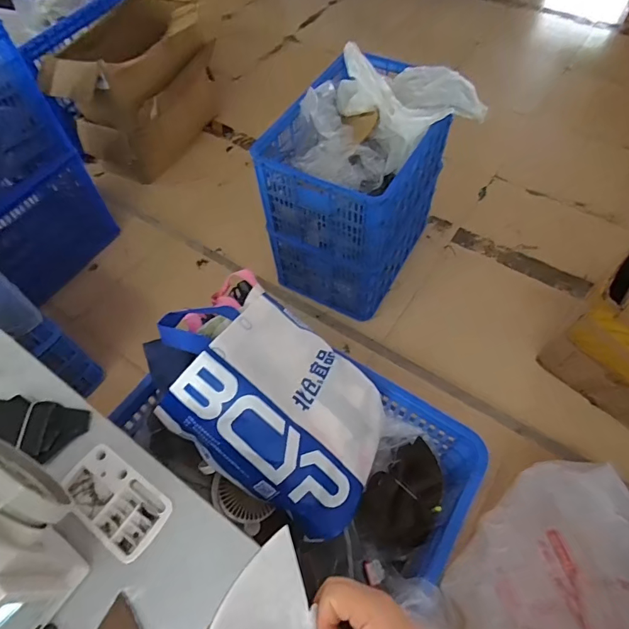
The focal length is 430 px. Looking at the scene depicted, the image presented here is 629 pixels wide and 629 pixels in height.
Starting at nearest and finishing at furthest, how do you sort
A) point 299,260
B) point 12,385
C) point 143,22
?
point 12,385 < point 299,260 < point 143,22

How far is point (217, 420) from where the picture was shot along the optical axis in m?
0.624

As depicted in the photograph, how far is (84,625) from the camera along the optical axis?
18.84 inches

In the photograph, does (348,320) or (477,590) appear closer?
(477,590)

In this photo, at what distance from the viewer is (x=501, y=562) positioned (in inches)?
42.61

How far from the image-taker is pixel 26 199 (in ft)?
4.820

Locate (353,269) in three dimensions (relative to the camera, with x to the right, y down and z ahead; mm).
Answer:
(121, -138, 1317)

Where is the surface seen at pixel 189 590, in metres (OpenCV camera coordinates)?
(-0.148, 0.326, 0.507)

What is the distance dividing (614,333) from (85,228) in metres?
1.860

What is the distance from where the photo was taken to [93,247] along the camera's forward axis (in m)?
1.797

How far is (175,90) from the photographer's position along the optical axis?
1841 millimetres

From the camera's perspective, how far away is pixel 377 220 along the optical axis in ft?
3.661

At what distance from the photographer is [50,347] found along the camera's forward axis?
1.175m

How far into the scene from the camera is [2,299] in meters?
1.042

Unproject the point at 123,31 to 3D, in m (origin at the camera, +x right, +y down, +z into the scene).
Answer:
(-0.801, -1.188, 1.797)

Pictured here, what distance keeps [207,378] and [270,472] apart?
169 millimetres

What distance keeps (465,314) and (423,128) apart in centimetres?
74.4

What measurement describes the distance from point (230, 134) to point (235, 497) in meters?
1.833

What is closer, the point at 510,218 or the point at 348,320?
the point at 348,320

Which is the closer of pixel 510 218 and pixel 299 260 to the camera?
pixel 299 260

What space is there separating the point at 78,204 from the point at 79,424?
136.2 cm

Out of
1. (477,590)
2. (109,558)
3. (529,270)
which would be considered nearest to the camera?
(109,558)

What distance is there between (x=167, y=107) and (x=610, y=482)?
2.049 m
